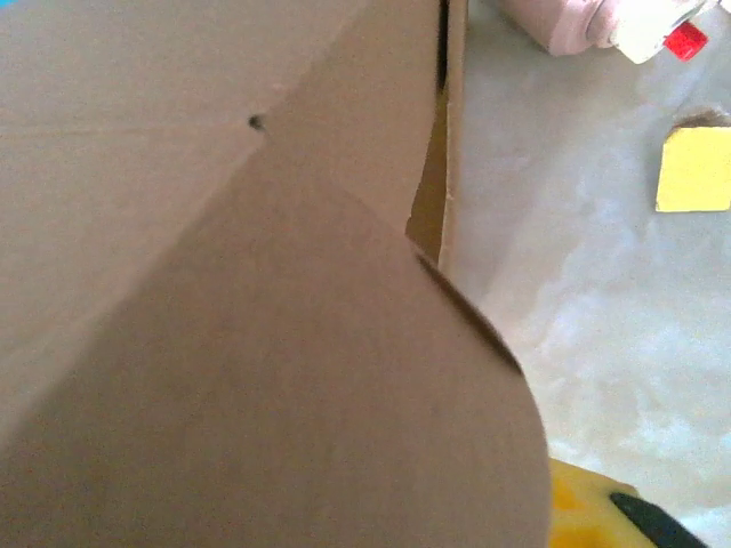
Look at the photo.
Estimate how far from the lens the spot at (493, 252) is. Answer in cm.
18
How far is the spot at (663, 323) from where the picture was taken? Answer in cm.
16
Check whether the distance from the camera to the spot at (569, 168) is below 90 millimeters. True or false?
false
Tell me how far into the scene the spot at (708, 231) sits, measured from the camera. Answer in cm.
16
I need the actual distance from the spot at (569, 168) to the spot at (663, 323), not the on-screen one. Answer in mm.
67
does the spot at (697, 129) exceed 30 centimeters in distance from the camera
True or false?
false
